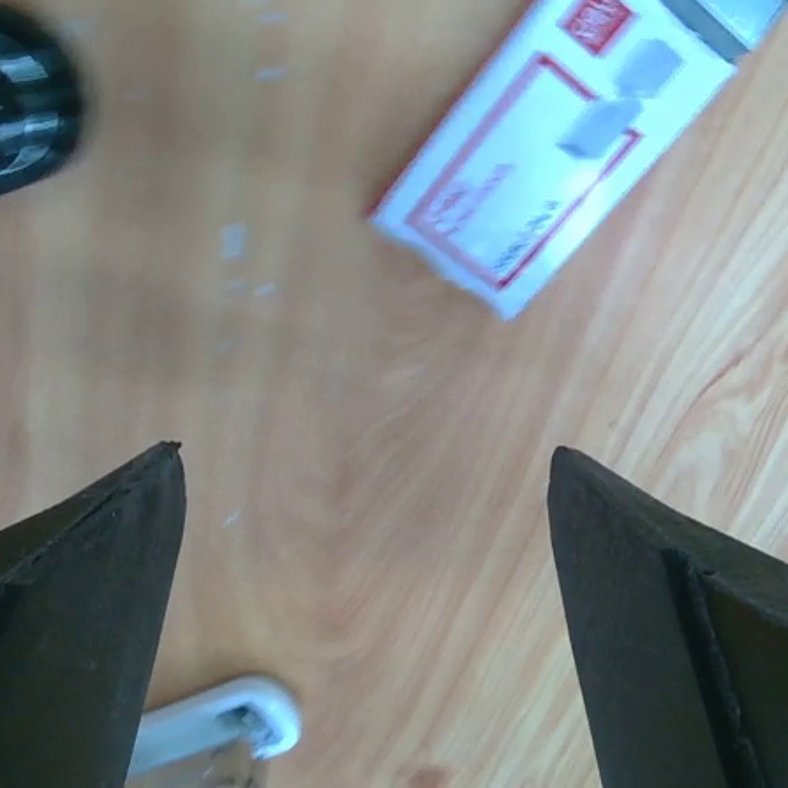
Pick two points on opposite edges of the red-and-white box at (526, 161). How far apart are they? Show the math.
Actual span ≈ 6.6 cm
Edge pixels: (436, 268), (661, 3)
Span in pixels = sqrt((661 - 436)^2 + (268 - 3)^2) = 348 px
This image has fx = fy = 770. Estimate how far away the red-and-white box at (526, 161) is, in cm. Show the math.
Distance from the camera = focal length * actual span / span in pixels = 770 * 6.6 / 348 = 14.6 cm
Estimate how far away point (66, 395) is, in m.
0.198
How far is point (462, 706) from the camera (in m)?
0.245
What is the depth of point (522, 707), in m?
0.244
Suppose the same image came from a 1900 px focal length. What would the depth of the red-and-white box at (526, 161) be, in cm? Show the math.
Distance from the camera = focal length * actual span / span in pixels = 1900 * 6.6 / 348 = 36.0 cm
